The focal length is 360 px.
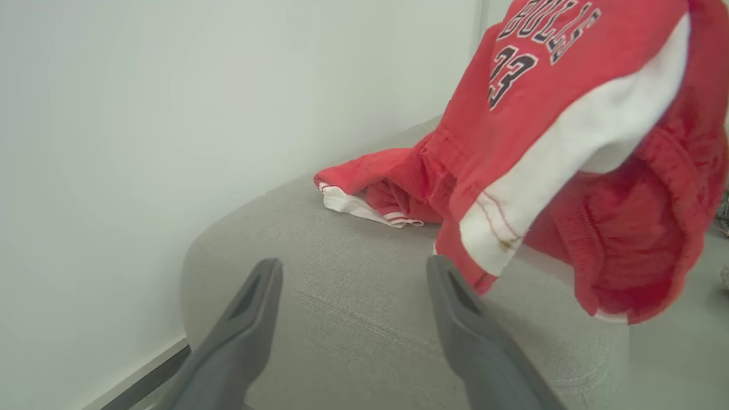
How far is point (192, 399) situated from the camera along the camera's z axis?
0.197 feet

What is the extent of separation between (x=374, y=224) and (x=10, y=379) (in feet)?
1.790

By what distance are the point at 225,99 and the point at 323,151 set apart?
12.83 inches

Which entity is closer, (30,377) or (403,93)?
(30,377)

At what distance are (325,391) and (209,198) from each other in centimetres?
44.5

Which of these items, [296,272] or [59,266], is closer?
[296,272]

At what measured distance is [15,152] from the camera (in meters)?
0.419

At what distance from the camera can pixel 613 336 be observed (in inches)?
12.87

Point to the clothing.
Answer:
(554, 107)

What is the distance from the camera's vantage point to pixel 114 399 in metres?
0.581

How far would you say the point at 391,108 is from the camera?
1184 millimetres

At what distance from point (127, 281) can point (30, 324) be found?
138mm

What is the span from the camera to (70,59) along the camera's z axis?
45.0 cm

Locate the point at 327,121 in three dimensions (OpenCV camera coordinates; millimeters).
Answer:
(-89, -205, 922)

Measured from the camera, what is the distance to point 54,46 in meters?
0.431

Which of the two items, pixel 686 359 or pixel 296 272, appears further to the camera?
pixel 686 359

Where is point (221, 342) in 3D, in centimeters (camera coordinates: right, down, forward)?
(-3.0, 2.9, 7.4)

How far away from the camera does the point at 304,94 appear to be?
2.707 feet
